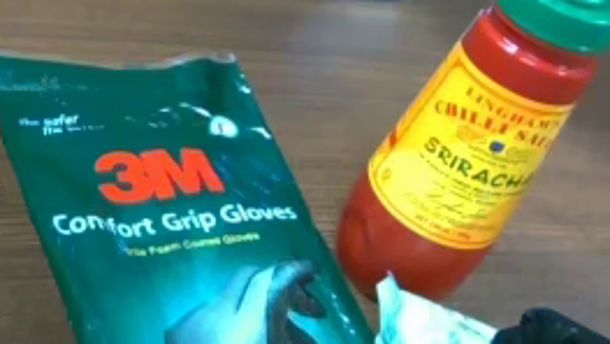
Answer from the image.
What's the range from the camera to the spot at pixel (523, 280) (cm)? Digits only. 40.3
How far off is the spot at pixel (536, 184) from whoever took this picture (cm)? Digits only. 46.5
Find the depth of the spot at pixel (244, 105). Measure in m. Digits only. 0.391
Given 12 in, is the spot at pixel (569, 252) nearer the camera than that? No.
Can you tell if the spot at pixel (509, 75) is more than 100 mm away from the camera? Yes.
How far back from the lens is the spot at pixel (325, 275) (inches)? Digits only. 13.3
